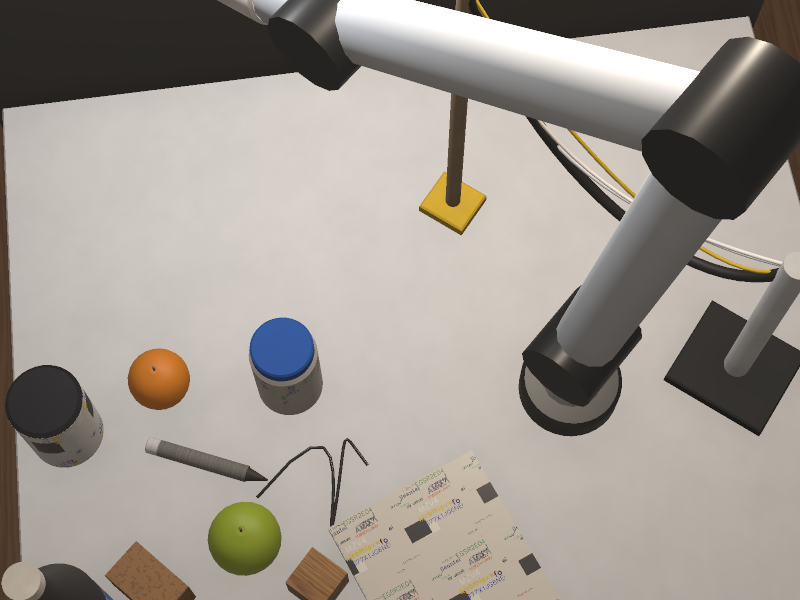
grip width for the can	0.07 m
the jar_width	0.06 m
